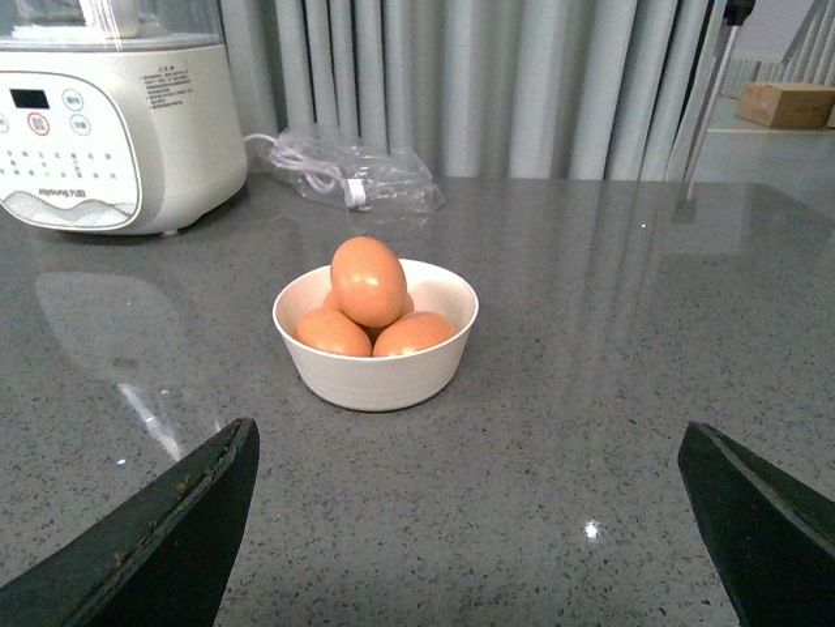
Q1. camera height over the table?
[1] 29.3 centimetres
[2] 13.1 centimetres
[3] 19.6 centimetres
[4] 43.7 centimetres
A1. [3]

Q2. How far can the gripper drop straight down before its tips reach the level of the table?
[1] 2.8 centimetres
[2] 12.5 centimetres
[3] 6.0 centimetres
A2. [2]

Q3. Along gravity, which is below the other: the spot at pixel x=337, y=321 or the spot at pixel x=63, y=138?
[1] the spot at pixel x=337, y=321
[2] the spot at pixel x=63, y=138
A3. [1]

